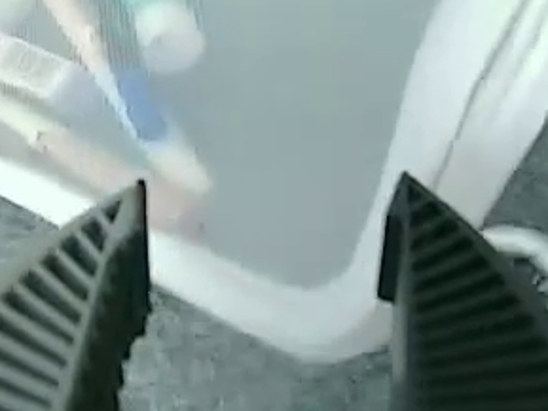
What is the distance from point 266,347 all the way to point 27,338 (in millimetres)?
198

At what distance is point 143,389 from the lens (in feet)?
0.971

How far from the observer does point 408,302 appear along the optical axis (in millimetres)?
103

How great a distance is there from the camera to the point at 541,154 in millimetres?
296

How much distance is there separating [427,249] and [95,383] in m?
0.045

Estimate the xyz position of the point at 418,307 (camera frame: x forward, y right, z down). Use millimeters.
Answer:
(102, 17, 12)

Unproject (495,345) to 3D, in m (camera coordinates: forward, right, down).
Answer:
(0.095, 0.024, 0.015)

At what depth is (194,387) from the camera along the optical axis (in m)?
0.295

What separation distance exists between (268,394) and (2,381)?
8.06 inches

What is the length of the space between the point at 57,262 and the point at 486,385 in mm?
57

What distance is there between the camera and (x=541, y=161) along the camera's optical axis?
0.970 feet

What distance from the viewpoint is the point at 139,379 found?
296 millimetres

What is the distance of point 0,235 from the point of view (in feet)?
1.007

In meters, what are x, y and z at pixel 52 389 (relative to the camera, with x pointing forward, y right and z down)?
(0.095, -0.024, 0.020)

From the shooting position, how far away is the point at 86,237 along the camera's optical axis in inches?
4.77

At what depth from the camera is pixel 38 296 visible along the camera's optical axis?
0.354ft
